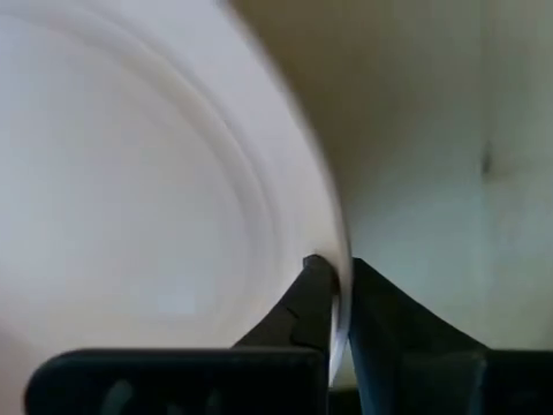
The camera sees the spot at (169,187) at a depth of 13 cm.
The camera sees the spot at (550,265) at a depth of 13 cm.
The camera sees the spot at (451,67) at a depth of 10 cm.
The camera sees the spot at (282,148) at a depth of 11 cm.
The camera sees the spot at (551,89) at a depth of 10 cm.
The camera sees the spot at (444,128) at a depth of 11 cm.
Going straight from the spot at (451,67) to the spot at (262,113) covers 5 cm.
